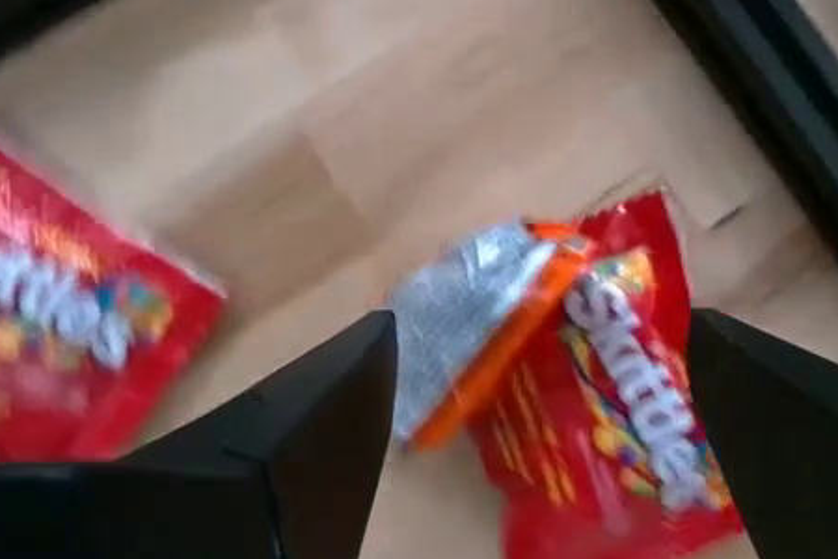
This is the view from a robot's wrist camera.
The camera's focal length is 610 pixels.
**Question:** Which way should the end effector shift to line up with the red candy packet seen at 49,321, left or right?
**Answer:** Left

